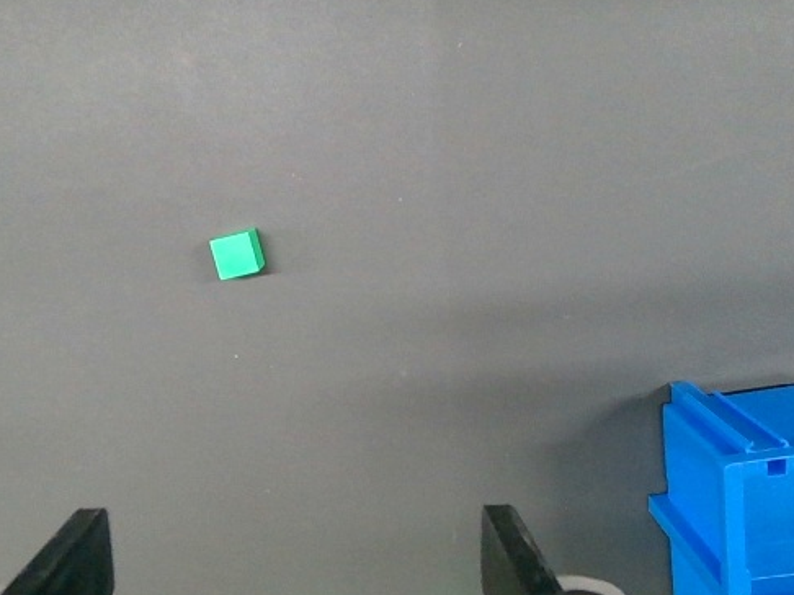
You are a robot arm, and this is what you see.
gripper to the green cube: go left or go right? -> Left
So how far away from us is the green cube in this picture (cm)? -> 54.9 cm
